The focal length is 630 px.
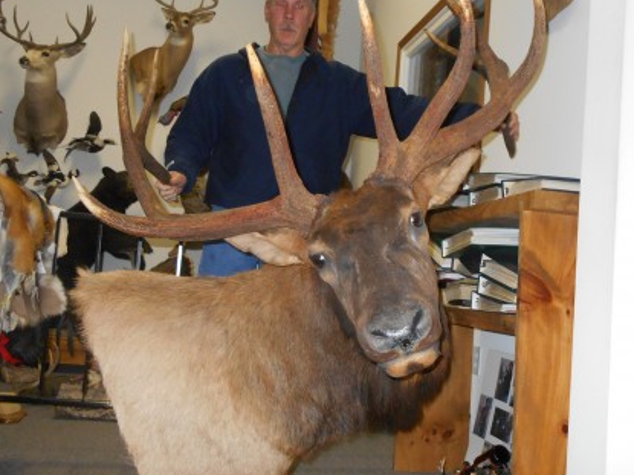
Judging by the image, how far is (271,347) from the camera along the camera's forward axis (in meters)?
2.12

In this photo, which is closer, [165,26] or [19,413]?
[19,413]

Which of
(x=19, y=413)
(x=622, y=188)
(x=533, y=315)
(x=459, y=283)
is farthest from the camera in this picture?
(x=19, y=413)

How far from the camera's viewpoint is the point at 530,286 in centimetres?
207

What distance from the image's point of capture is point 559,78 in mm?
2992

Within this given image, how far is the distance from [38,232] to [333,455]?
2.03 meters

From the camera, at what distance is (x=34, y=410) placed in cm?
449

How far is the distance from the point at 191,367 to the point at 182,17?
5688 mm

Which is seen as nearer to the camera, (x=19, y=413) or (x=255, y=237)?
(x=255, y=237)

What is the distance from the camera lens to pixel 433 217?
3008mm

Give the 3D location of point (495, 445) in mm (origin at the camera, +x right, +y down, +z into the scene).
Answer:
(885, 1027, 3139)

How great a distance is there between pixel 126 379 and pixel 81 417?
2412mm

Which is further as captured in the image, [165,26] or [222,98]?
[165,26]

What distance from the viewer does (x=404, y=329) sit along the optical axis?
1.72 metres

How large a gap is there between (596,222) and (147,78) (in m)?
6.06

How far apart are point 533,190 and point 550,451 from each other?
86 centimetres

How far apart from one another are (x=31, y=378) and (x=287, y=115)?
9.51 ft

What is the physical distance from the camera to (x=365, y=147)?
6.52 metres

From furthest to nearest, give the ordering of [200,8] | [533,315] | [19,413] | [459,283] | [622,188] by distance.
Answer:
[200,8] > [19,413] > [459,283] > [533,315] > [622,188]

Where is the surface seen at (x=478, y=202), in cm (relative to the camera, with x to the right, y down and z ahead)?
(67, -15, 260)

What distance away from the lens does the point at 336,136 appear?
3.05 meters

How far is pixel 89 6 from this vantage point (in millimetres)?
6978

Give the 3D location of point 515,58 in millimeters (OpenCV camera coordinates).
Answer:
(1103, -993, 3451)
